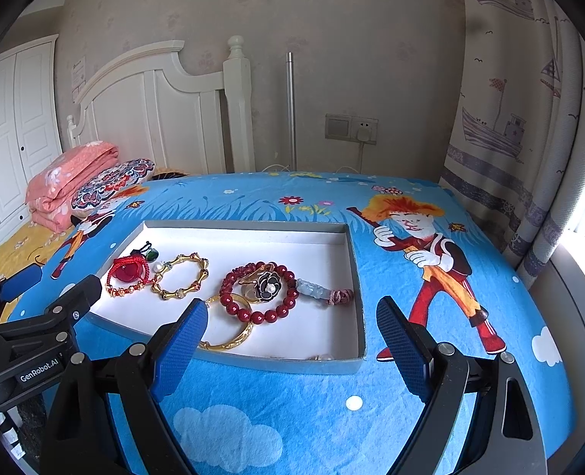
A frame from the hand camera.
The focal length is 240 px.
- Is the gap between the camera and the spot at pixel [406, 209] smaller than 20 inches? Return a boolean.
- True
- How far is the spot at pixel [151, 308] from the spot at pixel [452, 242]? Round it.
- Around 16 inches.
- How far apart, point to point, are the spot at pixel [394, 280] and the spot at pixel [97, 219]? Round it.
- Around 22 inches.
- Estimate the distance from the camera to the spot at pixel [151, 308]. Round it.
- Around 8 inches.
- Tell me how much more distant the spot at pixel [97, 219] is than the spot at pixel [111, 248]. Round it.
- Around 3 inches.
